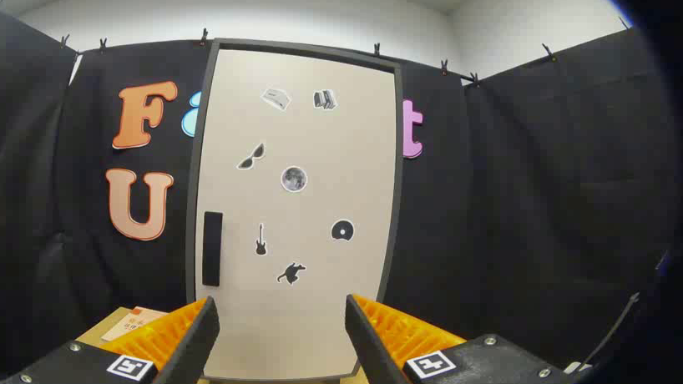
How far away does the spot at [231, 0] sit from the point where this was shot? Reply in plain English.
About 1040 millimeters.
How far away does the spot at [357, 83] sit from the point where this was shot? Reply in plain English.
About 482 millimeters.
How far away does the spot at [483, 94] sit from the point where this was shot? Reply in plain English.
About 1048 millimeters.
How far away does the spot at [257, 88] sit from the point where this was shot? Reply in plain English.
About 428 millimeters.
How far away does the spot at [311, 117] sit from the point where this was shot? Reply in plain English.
About 457 millimeters.
